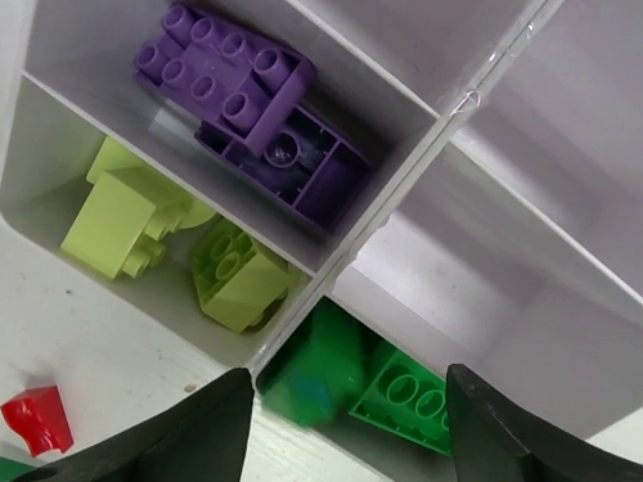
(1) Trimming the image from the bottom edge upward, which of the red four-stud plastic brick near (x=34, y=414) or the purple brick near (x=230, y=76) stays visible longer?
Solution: the purple brick
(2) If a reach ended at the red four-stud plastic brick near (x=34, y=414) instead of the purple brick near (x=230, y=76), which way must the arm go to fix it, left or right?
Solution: right
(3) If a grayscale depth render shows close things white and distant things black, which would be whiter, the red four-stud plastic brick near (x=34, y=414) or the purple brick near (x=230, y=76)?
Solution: the purple brick
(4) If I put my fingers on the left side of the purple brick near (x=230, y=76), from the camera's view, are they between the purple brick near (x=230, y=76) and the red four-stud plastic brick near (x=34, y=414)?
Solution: yes
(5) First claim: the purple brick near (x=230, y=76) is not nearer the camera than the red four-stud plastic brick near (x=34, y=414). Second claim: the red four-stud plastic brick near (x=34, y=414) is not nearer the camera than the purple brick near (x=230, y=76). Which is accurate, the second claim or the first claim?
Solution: the second claim
